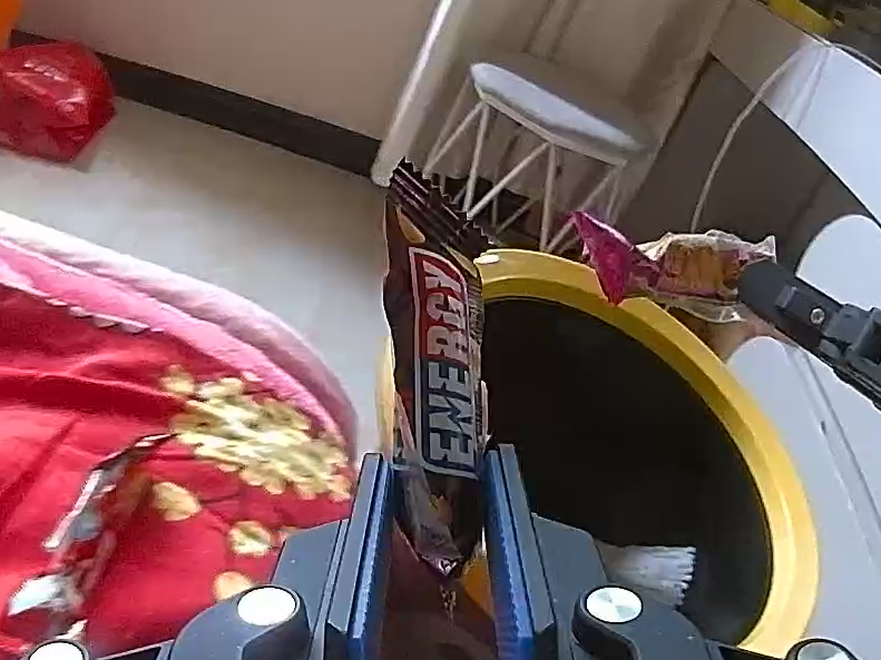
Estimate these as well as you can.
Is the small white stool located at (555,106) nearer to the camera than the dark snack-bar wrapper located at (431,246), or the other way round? the dark snack-bar wrapper
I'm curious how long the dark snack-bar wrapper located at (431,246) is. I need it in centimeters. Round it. about 7 cm
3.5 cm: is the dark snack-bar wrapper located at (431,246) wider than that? no
